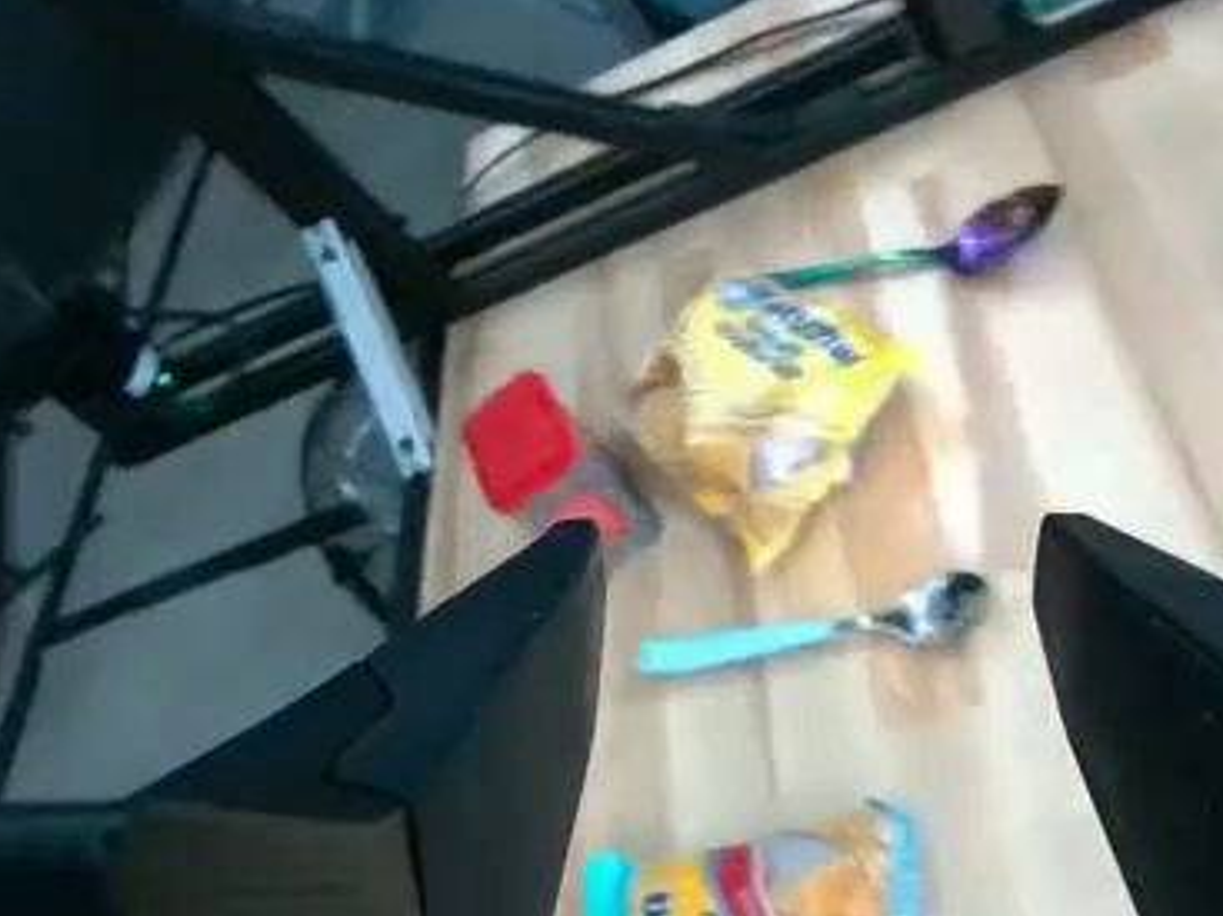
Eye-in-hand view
the red lid at (x=521, y=431) grip opening ... 4 centimetres.
the spoon at (x=934, y=614) to the red lid at (x=521, y=431) dist ... 19 centimetres.
